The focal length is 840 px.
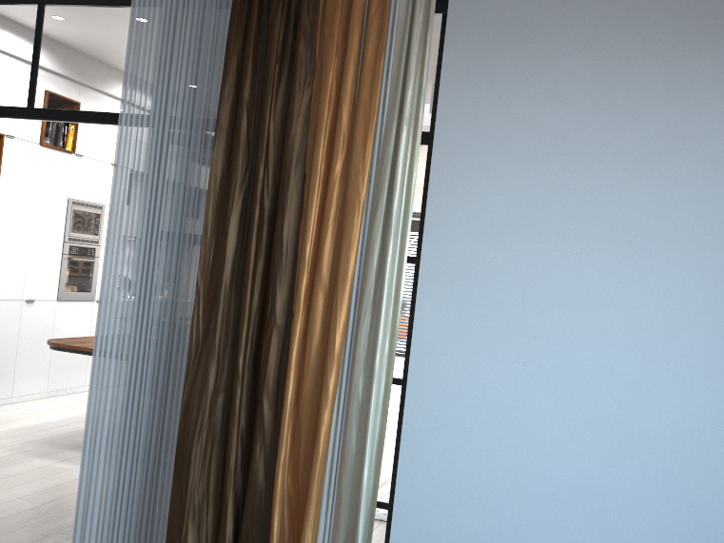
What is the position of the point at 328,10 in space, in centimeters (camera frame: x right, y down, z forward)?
(-13, -103, 334)

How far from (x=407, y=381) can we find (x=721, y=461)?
1.17 meters

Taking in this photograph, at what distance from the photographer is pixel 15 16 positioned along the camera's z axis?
164 inches

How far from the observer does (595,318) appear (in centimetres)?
308

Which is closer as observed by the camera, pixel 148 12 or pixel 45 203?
pixel 148 12

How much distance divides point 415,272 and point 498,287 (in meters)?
0.43

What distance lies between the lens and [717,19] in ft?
9.82

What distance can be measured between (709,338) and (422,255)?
43.0 inches

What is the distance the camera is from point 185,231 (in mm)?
3549

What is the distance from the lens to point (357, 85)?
10.9 ft

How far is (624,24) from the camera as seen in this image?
309cm

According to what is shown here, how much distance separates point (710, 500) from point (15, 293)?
256 inches

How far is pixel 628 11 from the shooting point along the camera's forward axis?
309 cm

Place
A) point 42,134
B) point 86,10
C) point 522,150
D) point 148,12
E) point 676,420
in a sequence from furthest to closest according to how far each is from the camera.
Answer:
point 42,134 → point 86,10 → point 148,12 → point 522,150 → point 676,420

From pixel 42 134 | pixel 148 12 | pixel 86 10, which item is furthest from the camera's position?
pixel 42 134

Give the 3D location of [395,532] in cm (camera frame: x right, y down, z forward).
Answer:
(13, 102, 328)

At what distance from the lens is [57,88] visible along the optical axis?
407 cm

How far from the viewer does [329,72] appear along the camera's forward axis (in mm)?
3310

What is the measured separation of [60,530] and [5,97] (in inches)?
88.8

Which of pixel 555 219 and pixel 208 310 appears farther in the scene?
pixel 208 310

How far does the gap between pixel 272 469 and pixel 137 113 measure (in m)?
1.61

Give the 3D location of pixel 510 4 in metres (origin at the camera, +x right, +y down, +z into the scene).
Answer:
(0.57, -1.02, 3.22)
